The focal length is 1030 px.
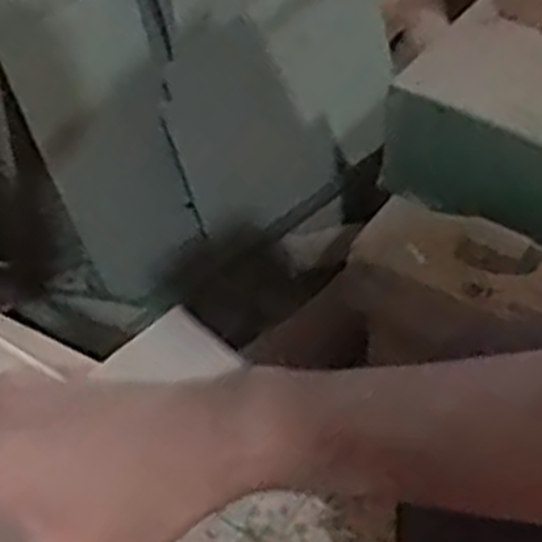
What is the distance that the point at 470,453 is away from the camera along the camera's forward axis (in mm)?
383

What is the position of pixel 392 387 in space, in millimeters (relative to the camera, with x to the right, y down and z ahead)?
(47, 45, 396)

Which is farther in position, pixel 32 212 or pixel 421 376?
pixel 32 212

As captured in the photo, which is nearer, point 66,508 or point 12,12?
point 66,508

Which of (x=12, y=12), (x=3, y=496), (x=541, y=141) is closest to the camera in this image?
(x=3, y=496)

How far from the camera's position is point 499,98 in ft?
3.135

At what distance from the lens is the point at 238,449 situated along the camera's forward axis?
1.245 ft

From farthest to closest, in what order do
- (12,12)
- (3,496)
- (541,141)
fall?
1. (12,12)
2. (541,141)
3. (3,496)

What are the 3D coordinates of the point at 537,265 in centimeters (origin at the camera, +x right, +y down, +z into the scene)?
(21.6, -0.5, 82.0)

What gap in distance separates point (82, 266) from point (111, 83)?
21.7 centimetres

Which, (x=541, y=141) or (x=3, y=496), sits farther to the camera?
(x=541, y=141)

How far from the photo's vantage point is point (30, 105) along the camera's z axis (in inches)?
43.47

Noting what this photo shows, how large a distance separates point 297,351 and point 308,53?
0.422m

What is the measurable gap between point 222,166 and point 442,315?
0.458m

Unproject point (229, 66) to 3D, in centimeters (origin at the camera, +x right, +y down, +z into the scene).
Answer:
(-4.8, -24.0, 120.7)

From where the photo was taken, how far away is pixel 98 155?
1.170 meters

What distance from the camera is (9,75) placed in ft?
3.556

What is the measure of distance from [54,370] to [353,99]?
0.804 meters

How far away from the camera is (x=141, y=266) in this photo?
4.004ft

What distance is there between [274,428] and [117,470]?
59mm

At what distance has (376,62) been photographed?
1.266 metres

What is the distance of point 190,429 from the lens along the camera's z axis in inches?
14.99

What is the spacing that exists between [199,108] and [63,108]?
0.532ft
